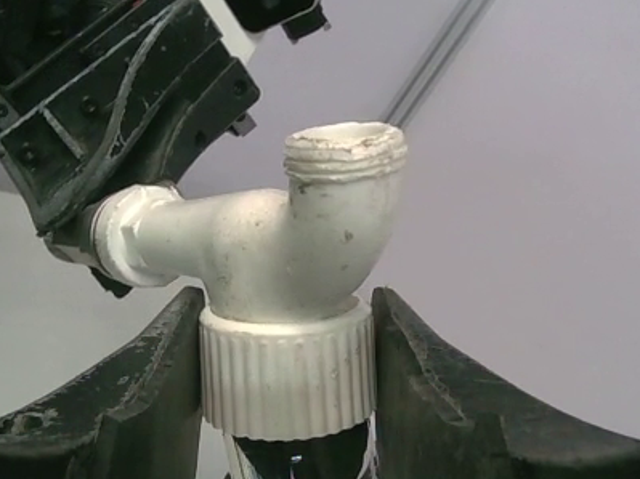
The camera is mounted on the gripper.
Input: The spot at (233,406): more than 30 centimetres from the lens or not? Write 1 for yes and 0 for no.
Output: 0
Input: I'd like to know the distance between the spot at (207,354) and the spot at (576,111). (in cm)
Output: about 78.7 centimetres
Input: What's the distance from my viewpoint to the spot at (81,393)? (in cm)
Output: about 8.6 centimetres
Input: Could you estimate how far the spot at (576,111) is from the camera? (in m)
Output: about 0.802 metres
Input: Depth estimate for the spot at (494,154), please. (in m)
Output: about 0.879 metres
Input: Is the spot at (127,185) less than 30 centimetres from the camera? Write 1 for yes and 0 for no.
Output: 1
